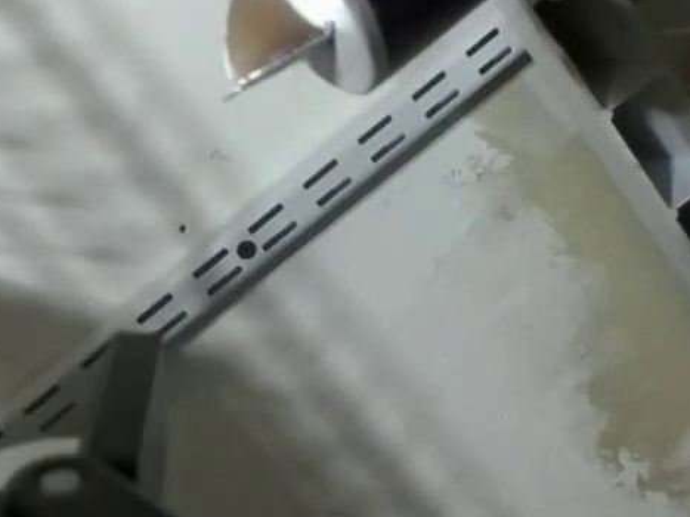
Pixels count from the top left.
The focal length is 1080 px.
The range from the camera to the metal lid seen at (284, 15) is 20.4 cm.
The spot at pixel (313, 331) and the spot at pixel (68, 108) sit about 15.3 cm from each other.
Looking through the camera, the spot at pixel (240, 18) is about 20.6 cm away.
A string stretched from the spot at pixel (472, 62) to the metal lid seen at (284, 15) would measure 30.8 cm.
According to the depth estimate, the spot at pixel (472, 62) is 50.1 cm from the camera.
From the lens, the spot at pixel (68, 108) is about 47.5 cm away.
